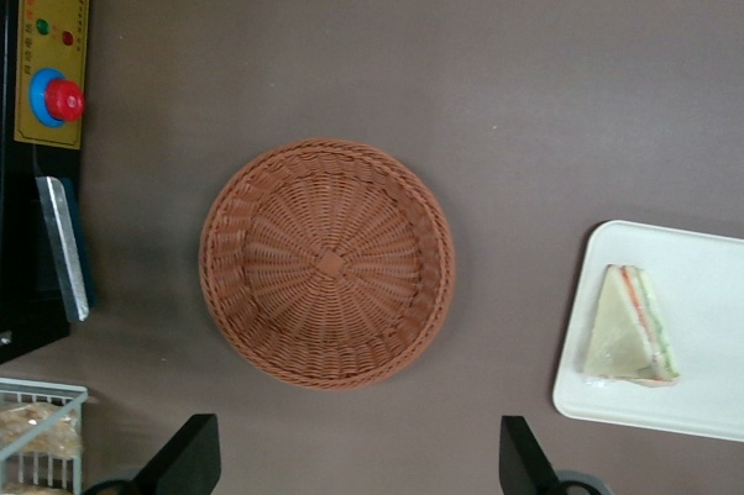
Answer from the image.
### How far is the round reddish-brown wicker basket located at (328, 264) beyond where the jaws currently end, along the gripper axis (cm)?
Around 42.9 centimetres to go.

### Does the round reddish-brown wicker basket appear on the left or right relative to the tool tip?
Pretty sure it's left.

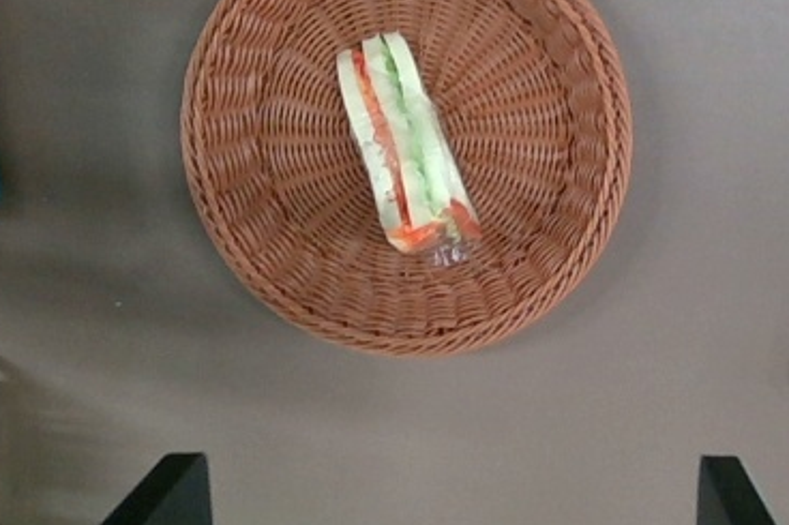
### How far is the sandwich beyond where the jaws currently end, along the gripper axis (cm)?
Around 35.4 centimetres to go.

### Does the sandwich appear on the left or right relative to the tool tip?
Pretty sure it's left.

